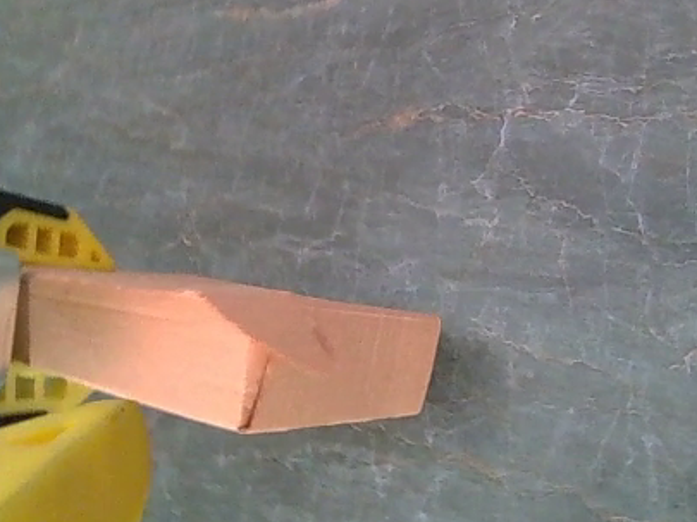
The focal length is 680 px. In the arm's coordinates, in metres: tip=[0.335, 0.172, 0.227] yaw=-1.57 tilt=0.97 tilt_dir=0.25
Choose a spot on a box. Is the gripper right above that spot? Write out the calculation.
Box: pixel (243, 357)
Where the gripper would land: (618, 481)
Offset right in the image ≈ -0.085 m
Offset up in the image ≈ 0.029 m
Image right, in the arm's axes = (cos(yaw), sin(yaw)) = (cos(-1.57), sin(-1.57)) = (0.001, -1.000)
Image up, in the arm's axes = (-sin(yaw), cos(yaw)) = (1.000, 0.001)
Move = offset right * image right + offset up * image up = -0.085 * (0.001, -1.000) + 0.029 * (1.000, 0.001) = (0.029, 0.085) m
New position = tip + move = (0.335, 0.172) + (0.029, 0.085) = (0.364, 0.257) m
Distance to move = sqrt(0.029^2 + 0.085^2) = 0.090 m
Lined up (within 0.02 m)? 0.090 >= 0.02, so no
